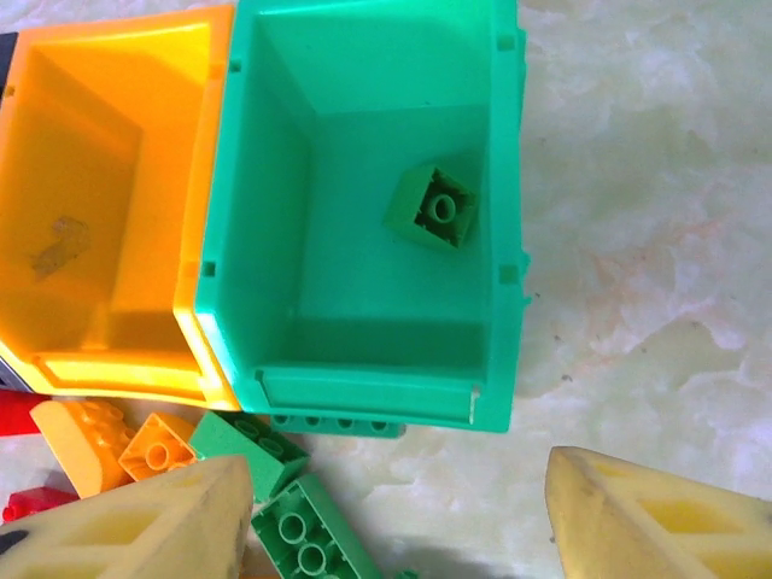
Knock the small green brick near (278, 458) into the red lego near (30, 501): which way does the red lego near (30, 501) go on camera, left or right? left
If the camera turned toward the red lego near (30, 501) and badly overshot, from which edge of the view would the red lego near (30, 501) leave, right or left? right
